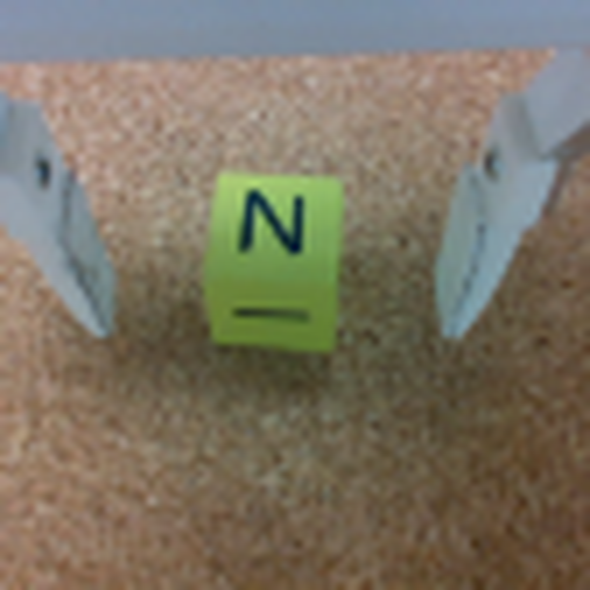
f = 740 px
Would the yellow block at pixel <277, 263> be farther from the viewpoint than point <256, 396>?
no
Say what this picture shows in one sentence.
A yellow-green block marked with a dark letter N and a line sits on a speckled brown surface between two open pale gripper fingers.
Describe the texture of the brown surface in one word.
Speckled
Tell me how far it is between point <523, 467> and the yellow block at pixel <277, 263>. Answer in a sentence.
A straight line from point <523, 467> to the yellow block at pixel <277, 263> would be 83 mm long.
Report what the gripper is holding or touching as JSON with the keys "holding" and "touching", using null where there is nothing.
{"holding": null, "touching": null}
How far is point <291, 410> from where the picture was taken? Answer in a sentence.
Point <291, 410> appears at a camera distance of 199 mm.
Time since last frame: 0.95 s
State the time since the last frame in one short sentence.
The time since the last frame is 0.95 s.
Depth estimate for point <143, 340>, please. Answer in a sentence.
Point <143, 340> has a depth from the camera of 210 mm.
